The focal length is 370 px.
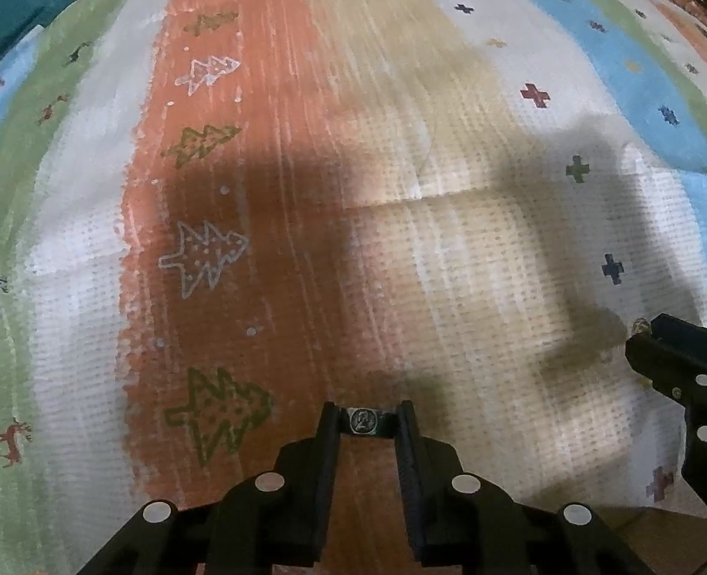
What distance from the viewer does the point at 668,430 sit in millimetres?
122

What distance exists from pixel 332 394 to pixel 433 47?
0.692 ft

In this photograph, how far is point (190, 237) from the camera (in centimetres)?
15.0

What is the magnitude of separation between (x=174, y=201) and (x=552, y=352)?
180mm

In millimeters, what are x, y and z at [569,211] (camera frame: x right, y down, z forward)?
(105, -40, 157)

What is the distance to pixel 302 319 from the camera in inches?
5.51

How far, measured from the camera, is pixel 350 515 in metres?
0.115

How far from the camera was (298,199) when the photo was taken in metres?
0.157

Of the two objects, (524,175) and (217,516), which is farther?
(524,175)

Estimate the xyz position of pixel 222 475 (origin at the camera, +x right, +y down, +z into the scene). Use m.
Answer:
(-0.049, 0.067, 0.116)

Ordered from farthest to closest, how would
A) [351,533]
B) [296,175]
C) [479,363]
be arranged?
[296,175]
[479,363]
[351,533]

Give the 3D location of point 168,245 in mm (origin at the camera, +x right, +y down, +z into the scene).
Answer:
(-82, -20, 148)

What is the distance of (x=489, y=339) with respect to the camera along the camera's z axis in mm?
139

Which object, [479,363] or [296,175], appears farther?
[296,175]

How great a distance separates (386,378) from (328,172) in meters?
0.093

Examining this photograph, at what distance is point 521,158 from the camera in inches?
6.48

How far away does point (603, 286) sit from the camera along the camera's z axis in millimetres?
146

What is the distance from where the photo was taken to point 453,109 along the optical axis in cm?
17.4

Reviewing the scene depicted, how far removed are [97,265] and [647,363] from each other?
246 millimetres

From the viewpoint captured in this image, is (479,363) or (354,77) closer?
(479,363)

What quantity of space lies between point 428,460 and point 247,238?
112 millimetres

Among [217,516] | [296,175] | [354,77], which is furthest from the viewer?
[354,77]

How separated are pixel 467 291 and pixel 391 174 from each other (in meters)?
0.062
